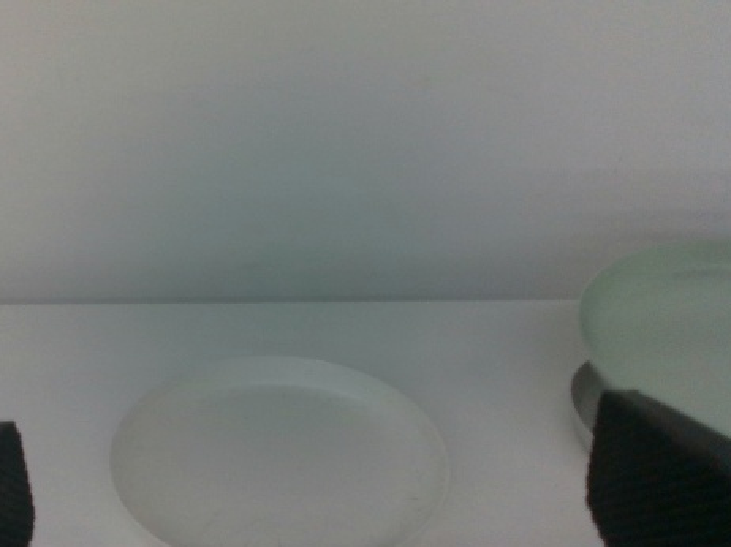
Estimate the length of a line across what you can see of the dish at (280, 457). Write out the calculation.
Real size ≈ 18.6 cm
Opposite edges: (111, 463), (446, 463)
Size in the image = 446 − 111 = 335 px
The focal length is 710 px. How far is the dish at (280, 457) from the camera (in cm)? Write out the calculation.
Depth = focal length × real size ÷ size in the image = 710 × 18.6 ÷ 335 = 39.4 cm
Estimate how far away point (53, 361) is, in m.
0.50
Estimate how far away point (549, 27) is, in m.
0.57
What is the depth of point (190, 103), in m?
0.57
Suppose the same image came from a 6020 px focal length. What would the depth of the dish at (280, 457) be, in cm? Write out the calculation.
Depth = focal length × real size ÷ size in the image = 6020 × 18.6 ÷ 335 = 334.2 cm
